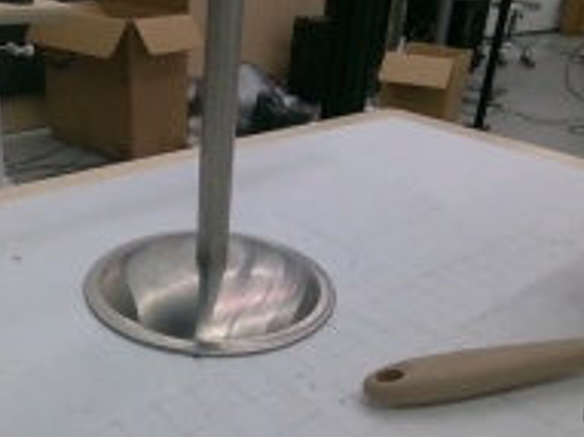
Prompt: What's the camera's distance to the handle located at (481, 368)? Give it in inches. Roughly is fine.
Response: Somewhere near 13 in.

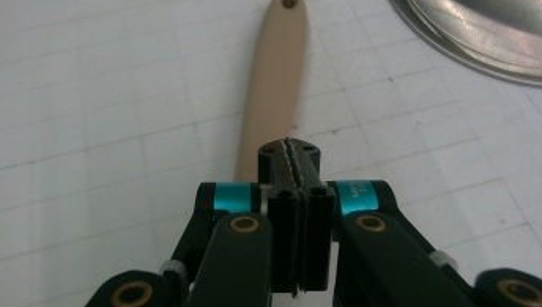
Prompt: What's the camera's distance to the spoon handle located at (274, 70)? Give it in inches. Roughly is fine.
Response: Somewhere near 6 in.

